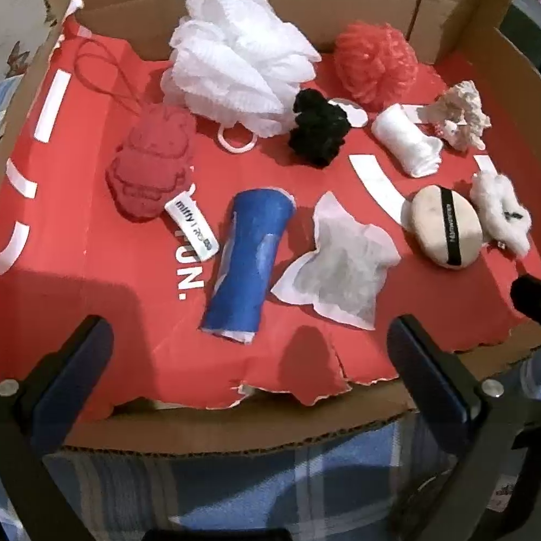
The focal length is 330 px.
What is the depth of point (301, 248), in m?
0.171
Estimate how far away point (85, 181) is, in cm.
16.3
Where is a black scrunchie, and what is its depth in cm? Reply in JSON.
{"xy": [322, 129], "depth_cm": 17.1}
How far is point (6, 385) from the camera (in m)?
0.061
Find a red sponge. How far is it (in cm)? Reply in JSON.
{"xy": [376, 63], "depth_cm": 19.1}
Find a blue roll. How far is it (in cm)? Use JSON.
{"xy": [262, 212], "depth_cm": 16.1}
